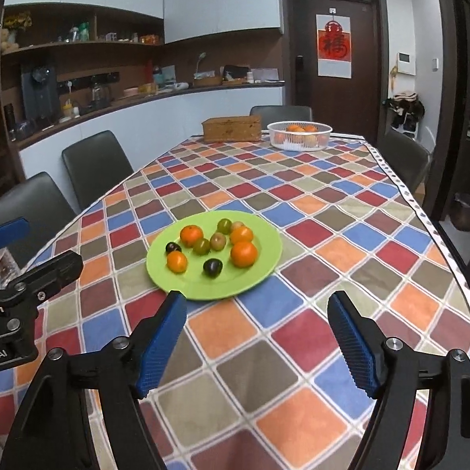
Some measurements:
To put the white basket at (285,140) where the green plate at (194,283) is, should it go right or left in the photo?
Options: left | right
Answer: left
Looking at the gripper camera image, is the orange at (243,255) wider than 0.09 meters?
Options: Yes | No
Answer: No
What should the robot do to move the green plate at (194,283) to where the orange at (243,255) is? Give the distances along the camera's left/right, up/down and forward/back.
Options: left by 0.069 meters, up by 0.040 meters and forward by 0.016 meters | right by 0.069 meters, down by 0.040 meters and forward by 0.016 meters | left by 0.069 meters, down by 0.040 meters and forward by 0.016 meters | right by 0.069 meters, up by 0.040 meters and forward by 0.016 meters
Answer: right by 0.069 meters, up by 0.040 meters and forward by 0.016 meters
depth check: moving the wicker box at (232,127) to the green plate at (194,283), does it go closer to the camera or farther from it?
Options: closer | farther
Answer: closer
Is the orange at (243,255) farther from the camera or closer to it than the white basket at (285,140)?
Options: farther | closer
Answer: closer
On screen, must the wicker box at (232,127) move down or up to reach the green plate at (194,283)?
Options: down | up
Answer: down
